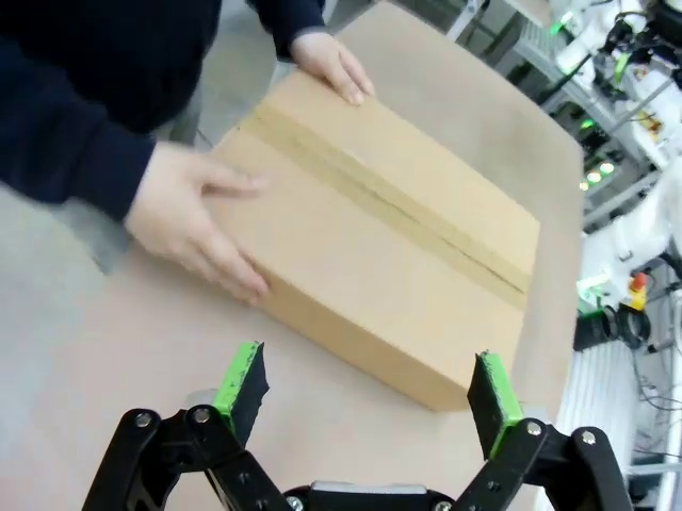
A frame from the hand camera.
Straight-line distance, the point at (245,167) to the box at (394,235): 14.9 centimetres.
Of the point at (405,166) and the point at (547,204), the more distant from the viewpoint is the point at (547,204).
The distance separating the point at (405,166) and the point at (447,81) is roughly 39.4 centimetres.
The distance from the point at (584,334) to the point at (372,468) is 58.0 centimetres.
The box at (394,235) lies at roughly 35.3 centimetres from the camera.
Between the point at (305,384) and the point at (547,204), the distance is 52.8 centimetres.
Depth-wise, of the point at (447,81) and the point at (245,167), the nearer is the point at (245,167).
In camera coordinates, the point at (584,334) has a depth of 68.7 centimetres.
